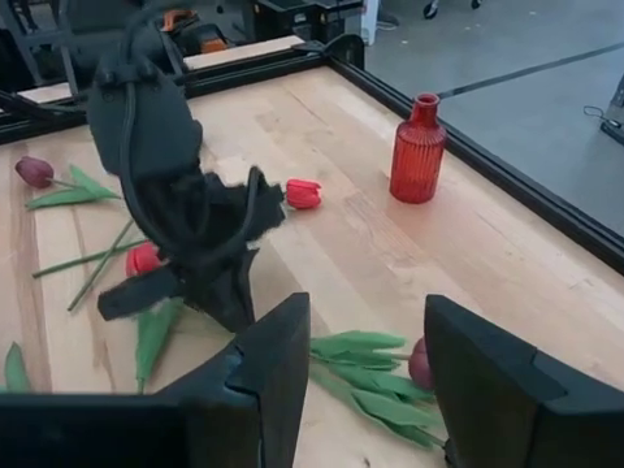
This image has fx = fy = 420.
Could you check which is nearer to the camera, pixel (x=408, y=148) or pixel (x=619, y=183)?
pixel (x=408, y=148)
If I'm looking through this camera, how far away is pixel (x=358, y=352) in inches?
14.6
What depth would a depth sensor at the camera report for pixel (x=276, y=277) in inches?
17.6
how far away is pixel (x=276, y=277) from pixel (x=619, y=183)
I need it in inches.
81.6
